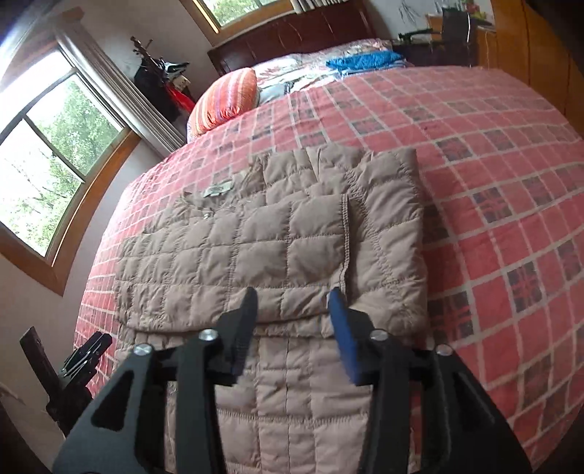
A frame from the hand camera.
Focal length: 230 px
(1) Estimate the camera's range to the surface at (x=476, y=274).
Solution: 6.1 inches
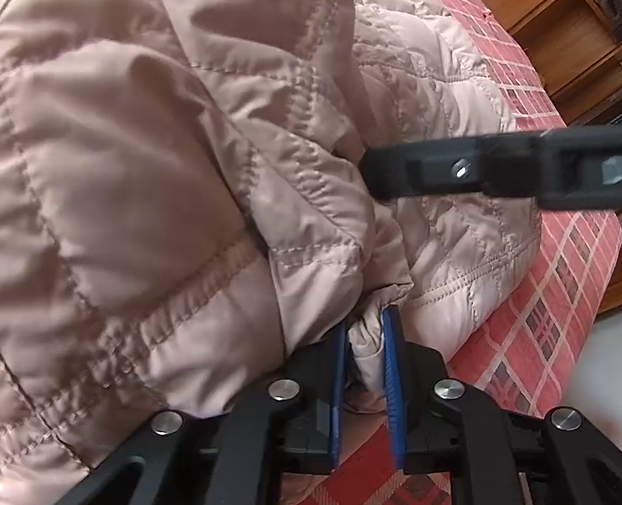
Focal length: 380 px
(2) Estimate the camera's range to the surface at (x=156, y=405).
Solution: 3.3 inches
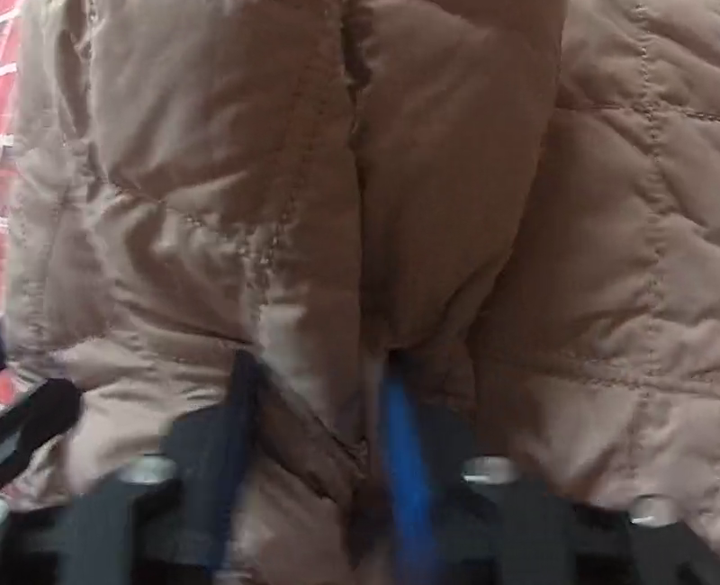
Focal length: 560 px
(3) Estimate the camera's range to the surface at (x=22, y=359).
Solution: 6.1 inches
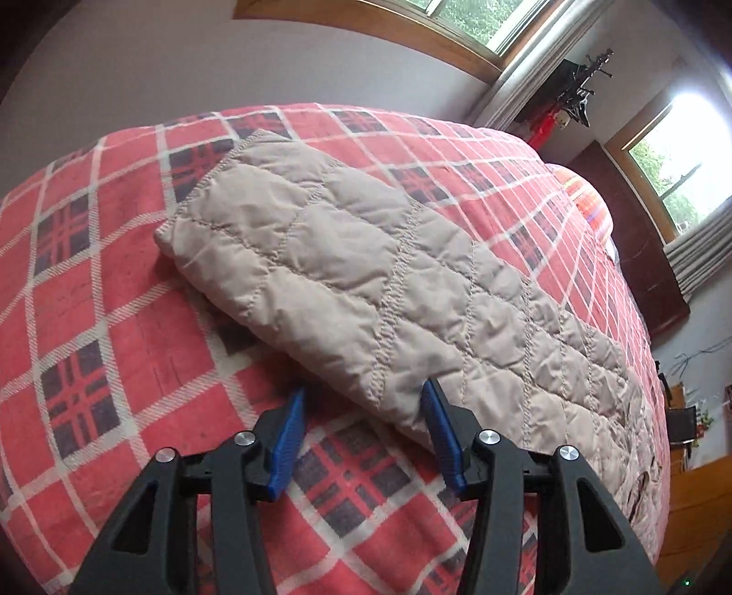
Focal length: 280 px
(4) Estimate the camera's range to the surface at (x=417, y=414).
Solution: 4.3 inches
